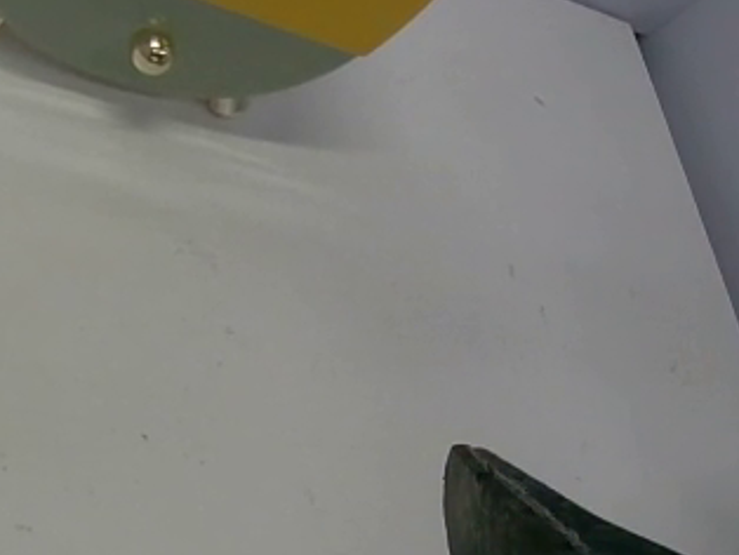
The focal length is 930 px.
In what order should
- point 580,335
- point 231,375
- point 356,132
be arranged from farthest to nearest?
point 580,335 > point 356,132 > point 231,375

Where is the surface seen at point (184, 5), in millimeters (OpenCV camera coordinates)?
(-89, -130, 447)

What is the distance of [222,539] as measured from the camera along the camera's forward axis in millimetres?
440

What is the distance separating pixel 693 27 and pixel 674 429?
43.8cm

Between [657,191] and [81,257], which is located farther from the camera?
[657,191]

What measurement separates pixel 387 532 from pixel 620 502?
21.6 cm

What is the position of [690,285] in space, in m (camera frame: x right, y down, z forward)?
(0.271, 0.009, 0.842)

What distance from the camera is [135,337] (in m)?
0.456

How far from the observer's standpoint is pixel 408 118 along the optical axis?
68.1cm

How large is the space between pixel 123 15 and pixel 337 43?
0.360ft

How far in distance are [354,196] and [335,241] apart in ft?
0.139

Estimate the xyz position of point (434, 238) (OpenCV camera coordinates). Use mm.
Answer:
(42, -25, 643)

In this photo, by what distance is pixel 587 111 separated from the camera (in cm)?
85.1

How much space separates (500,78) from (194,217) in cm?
35.7

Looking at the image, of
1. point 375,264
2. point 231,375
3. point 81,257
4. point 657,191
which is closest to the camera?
point 81,257

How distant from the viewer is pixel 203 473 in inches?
17.64

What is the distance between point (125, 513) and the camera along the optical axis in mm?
412

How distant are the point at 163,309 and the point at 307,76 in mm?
149

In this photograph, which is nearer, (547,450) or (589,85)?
(547,450)

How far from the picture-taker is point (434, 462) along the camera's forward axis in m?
0.556

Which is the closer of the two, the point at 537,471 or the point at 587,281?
the point at 537,471

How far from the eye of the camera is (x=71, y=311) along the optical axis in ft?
1.438

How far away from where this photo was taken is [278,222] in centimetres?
55.6
